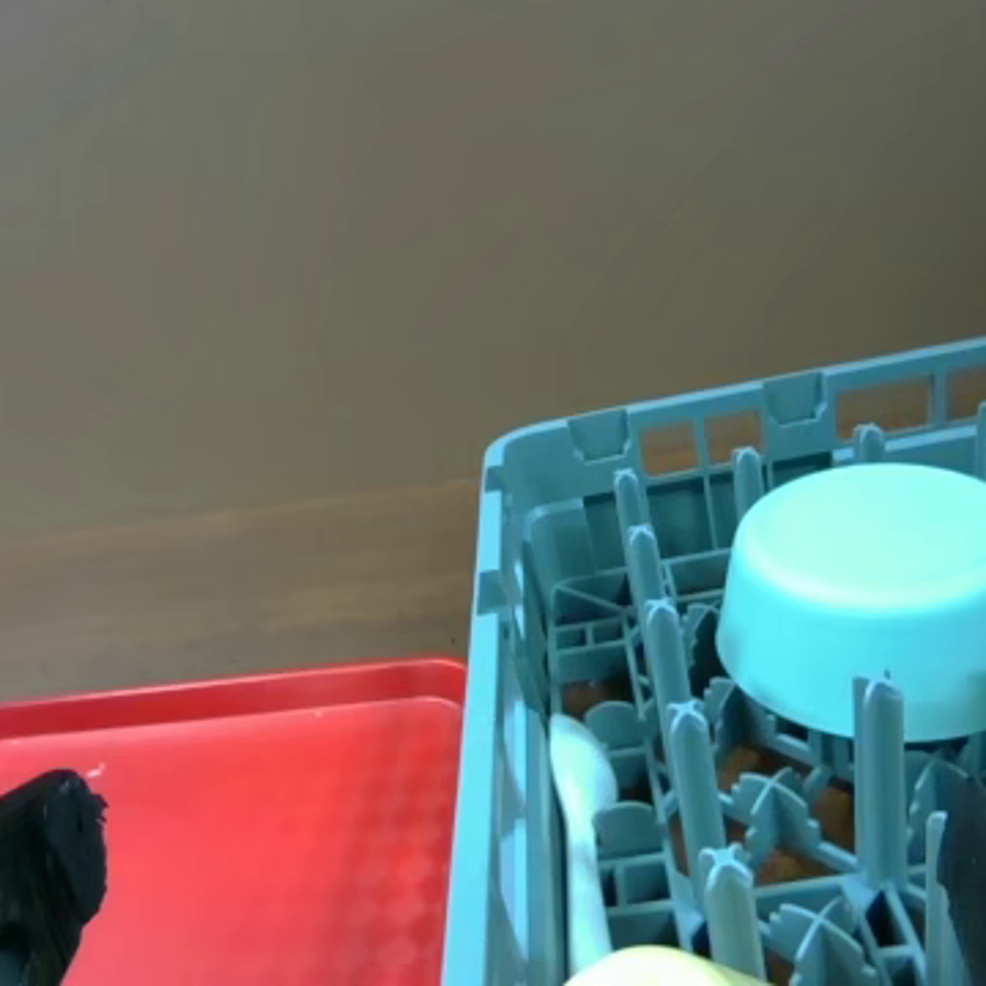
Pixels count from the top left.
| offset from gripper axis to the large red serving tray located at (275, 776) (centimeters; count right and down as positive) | -11, 21 |
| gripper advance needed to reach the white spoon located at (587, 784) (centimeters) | 16 |
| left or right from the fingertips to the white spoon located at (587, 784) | right |
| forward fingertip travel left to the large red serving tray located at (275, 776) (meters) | 0.23 |
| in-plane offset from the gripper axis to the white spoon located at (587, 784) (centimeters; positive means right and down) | 2, 14 |
